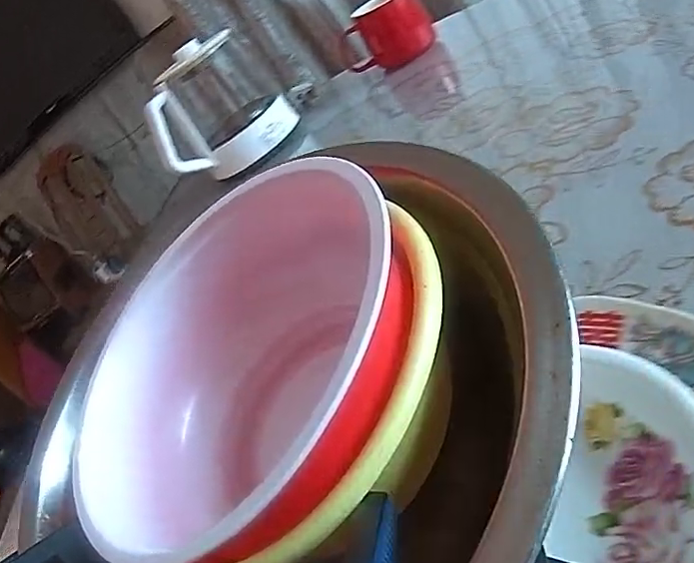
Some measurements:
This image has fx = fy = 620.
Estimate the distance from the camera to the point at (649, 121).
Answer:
36.5 cm
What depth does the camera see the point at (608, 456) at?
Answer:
19.5 cm
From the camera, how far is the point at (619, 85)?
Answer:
42.2 cm
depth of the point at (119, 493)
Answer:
15.3 cm
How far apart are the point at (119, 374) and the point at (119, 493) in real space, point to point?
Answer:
3.8 cm
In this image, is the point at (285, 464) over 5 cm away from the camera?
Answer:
yes
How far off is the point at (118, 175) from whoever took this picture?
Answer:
232.7 cm
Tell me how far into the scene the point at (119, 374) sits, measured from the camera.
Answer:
17.7 cm
